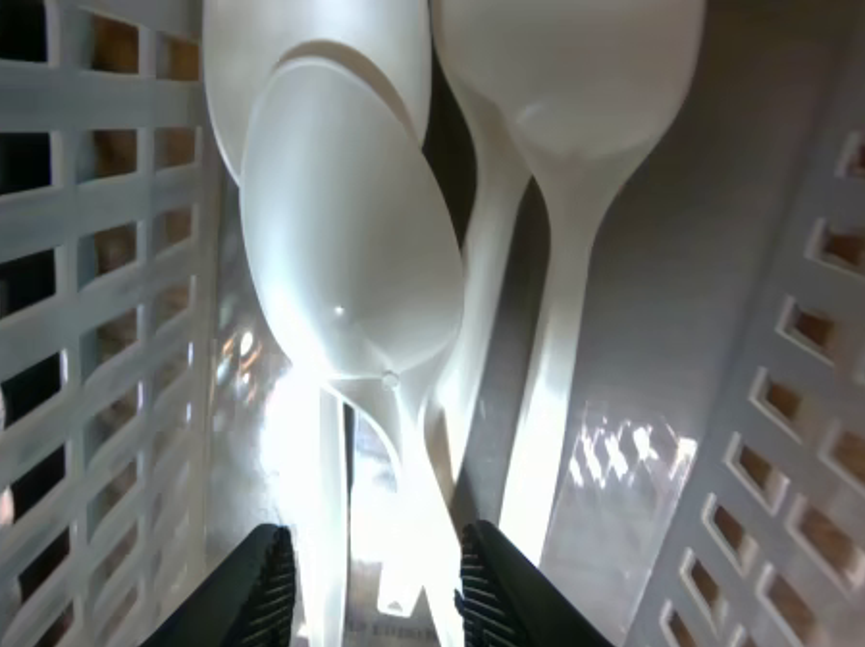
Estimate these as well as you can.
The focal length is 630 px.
Which side of the fingers is the white spoon seen at (578, 64) on, and how far over? No need to be exact. Answer: right: 0.04 m
How far does the arm still need to advance before the fingertips are even with the white spoon seen at (578, 64)? No need to be exact. Answer: ~0.04 m
In the wrist cam view, is the white spoon seen at (578, 64) up or down from where the gripper points, and by how much? No need to be exact. Answer: up: 0.07 m
